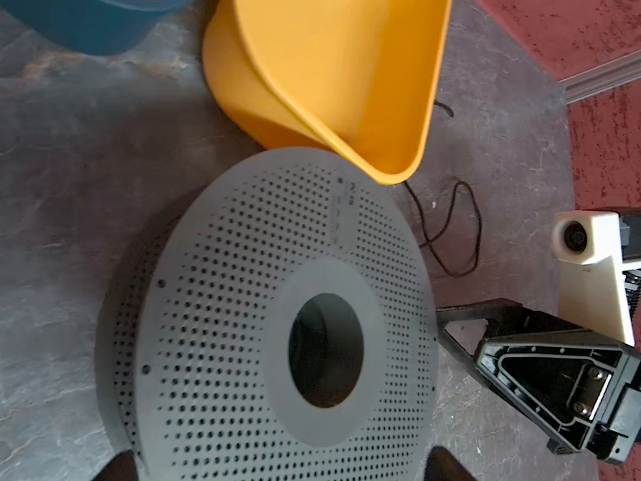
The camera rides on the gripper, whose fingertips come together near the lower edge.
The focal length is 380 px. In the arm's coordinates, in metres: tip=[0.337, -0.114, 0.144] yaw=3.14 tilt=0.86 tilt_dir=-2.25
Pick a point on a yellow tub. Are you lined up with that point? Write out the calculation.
Yellow tub: pixel (324, 42)
Where the gripper would land, going straight down: (176, 422)
Gap right in the picture ≈ 0.138 m
Gap up in the picture ≈ 0.247 m
Picture right, in the arm's axes = (cos(yaw), sin(yaw)) = (cos(3.14), sin(3.14)) = (-1.000, 0.002)
Picture up, in the arm's axes = (-sin(yaw), cos(yaw)) = (-0.002, -1.000)
Move = gap right × picture right + gap up × picture up = 0.138 × (-1.000, 0.002) + 0.247 × (-0.002, -1.000) = (-0.138, -0.247) m
Goal = tip + move = (0.337, -0.114) + (-0.138, -0.247) = (0.199, -0.361) m
Distance to move = √((-0.138)² + (-0.247)²) = 0.283 m
Lined up (within 0.02 m)? 0.283 ≥ 0.02, so no
